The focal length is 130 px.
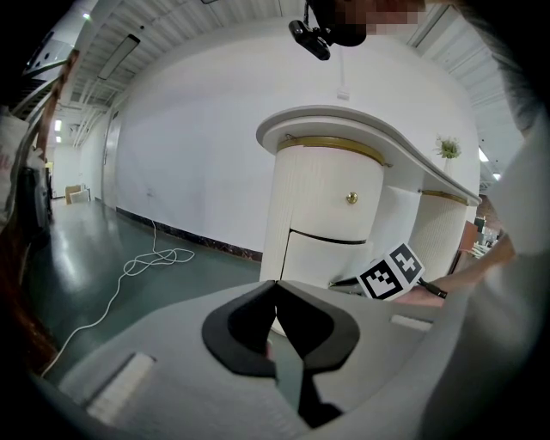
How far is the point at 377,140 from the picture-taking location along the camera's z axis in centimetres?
21.5

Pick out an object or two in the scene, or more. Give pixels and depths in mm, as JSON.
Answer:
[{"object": "white curved cabinet", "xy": [332, 206], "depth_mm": 292}]

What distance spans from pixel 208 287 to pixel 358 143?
0.900 m

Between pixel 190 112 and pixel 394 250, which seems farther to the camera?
pixel 190 112

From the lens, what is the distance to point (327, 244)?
12.19 inches

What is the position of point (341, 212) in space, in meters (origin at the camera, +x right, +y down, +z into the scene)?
(0.159, -0.017, 0.290)

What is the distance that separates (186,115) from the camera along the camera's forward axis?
83.3 cm

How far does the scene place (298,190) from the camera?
1.067 feet

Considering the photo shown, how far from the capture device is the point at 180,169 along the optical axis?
3.100 ft

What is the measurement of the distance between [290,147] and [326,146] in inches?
4.04

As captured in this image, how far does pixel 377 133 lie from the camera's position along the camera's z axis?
0.640ft

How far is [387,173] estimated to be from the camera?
0.416 meters

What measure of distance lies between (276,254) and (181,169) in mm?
1120

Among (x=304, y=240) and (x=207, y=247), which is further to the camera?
(x=207, y=247)

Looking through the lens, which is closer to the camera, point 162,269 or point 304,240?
point 304,240

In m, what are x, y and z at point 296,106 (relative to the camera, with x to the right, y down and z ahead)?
(0.143, -0.771, 0.708)

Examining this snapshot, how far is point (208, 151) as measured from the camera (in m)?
0.873

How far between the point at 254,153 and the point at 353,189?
0.743m
